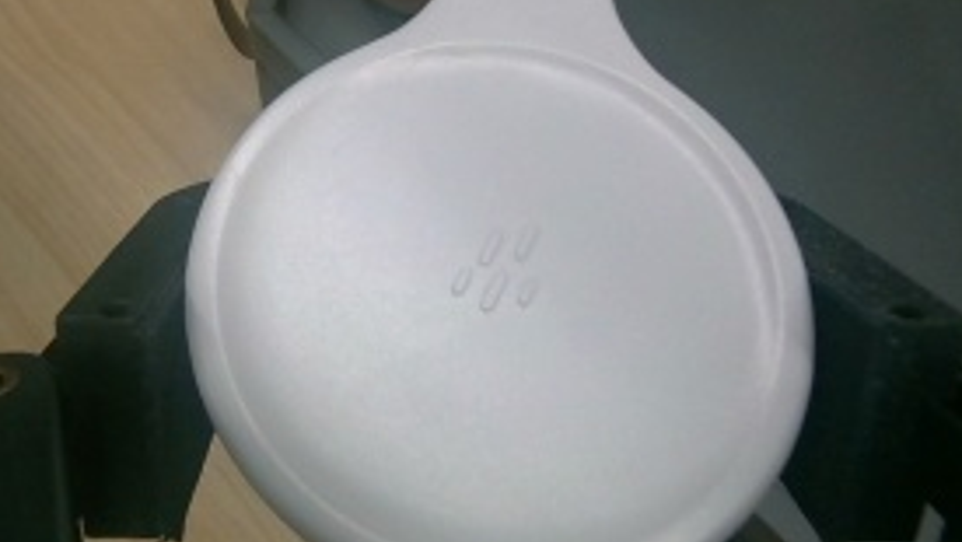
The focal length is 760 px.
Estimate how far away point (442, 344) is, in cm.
7.8
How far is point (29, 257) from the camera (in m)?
0.422
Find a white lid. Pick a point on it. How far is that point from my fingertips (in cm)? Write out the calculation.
Where the fingertips would meet: pixel (461, 223), depth ≈ 11.2 cm
White lid: pixel (498, 291), depth ≈ 8.0 cm
Ahead = object depth - fingertip depth = 8.0 - 11.2 = -3.2 cm
Right of the fingertips ≈ 0.1 cm
Down from the fingertips ≈ 0.5 cm
Straight-line distance = √(ahead² + right² + down²) = √((-3.2)² + 0.1² + 0.5²) = 3.2 cm
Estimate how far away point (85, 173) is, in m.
0.448
